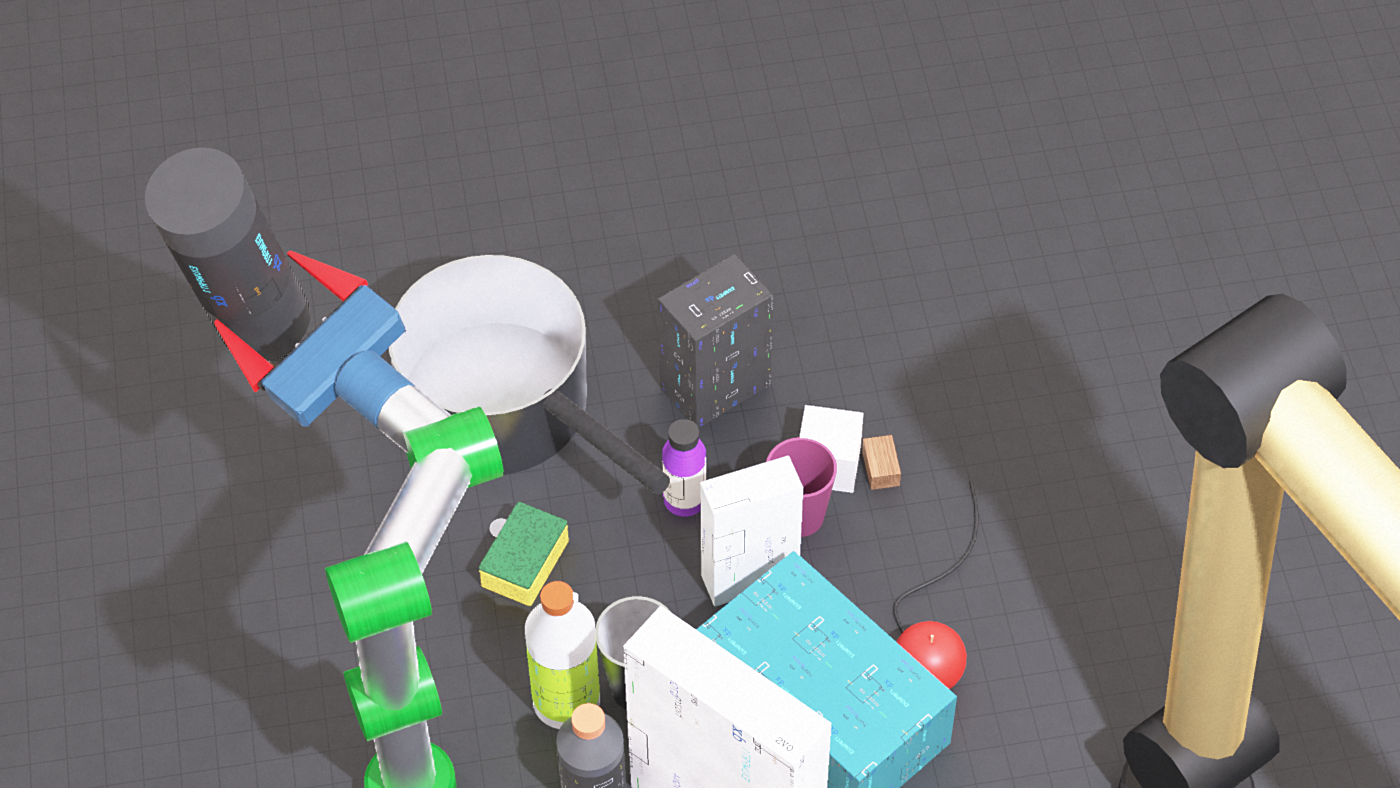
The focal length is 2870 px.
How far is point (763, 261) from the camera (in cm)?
309.9
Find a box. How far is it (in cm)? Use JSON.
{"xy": [713, 717], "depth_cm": 249.5}
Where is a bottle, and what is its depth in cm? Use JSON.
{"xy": [561, 655], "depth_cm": 266.2}
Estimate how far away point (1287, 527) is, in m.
2.90
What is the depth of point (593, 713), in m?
2.63
